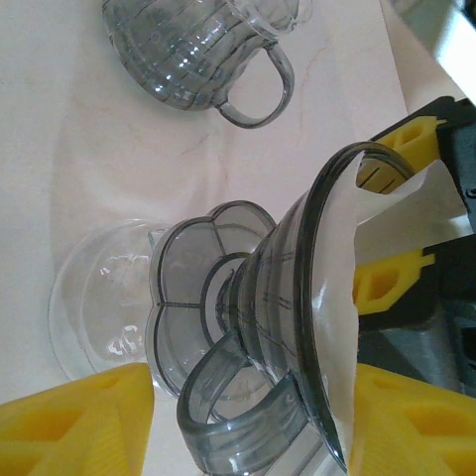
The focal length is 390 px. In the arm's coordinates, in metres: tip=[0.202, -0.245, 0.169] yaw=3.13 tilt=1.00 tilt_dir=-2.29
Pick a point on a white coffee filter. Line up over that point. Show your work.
White coffee filter: pixel (388, 228)
Spot straight below the gripper: (246, 382)
Offset right in the picture ≈ 0.046 m
Offset up in the picture ≈ 0.044 m
Picture right, in the arm's axes = (cos(yaw), sin(yaw)) = (cos(3.13), sin(3.13)) = (-1.000, 0.012)
Picture up, in the arm's axes = (-sin(yaw), cos(yaw)) = (-0.012, -1.000)
Move = offset right × picture right + offset up × picture up = 0.046 × (-1.000, 0.012) + 0.044 × (-0.012, -1.000) = (-0.047, -0.043) m
New position = tip + move = (0.202, -0.245) + (-0.047, -0.043) = (0.155, -0.288) m
Distance to move = √((-0.047)² + (-0.043)²) = 0.064 m
Lined up to begin with (within 0.02 m)? 0.064 ≥ 0.02, so no
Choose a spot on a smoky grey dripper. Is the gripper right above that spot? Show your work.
Smoky grey dripper: pixel (298, 297)
Spot straight below the gripper: (246, 382)
Offset right in the picture ≈ 0.003 m
Offset up in the picture ≈ 0.020 m
Picture right, in the arm's axes = (cos(yaw), sin(yaw)) = (cos(3.13), sin(3.13)) = (-1.000, 0.012)
Picture up, in the arm's axes = (-sin(yaw), cos(yaw)) = (-0.012, -1.000)
Move = offset right × picture right + offset up × picture up = 0.003 × (-1.000, 0.012) + 0.020 × (-0.012, -1.000) = (-0.003, -0.020) m
New position = tip + move = (0.202, -0.245) + (-0.003, -0.020) = (0.199, -0.265) m
Distance to move = √((-0.003)² + (-0.020)²) = 0.02022 m
Lined up (within 0.02 m)? 0.02022 ≥ 0.02, so no
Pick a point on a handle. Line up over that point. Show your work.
Handle: pixel (287, 74)
Spot straight below the gripper: (246, 382)
Offset right in the picture ≈ 0.104 m
Offset up in the picture ≈ 0.173 m
Picture right, in the arm's axes = (cos(yaw), sin(yaw)) = (cos(3.13), sin(3.13)) = (-1.000, 0.012)
Picture up, in the arm's axes = (-sin(yaw), cos(yaw)) = (-0.012, -1.000)
Move = offset right × picture right + offset up × picture up = 0.104 × (-1.000, 0.012) + 0.173 × (-0.012, -1.000) = (-0.106, -0.172) m
New position = tip + move = (0.202, -0.245) + (-0.106, -0.172) = (0.096, -0.417) m
Distance to move = √((-0.106)² + (-0.172)²) = 0.202 m
Lined up to begin with (within 0.02 m)? 0.202 ≥ 0.02, so no
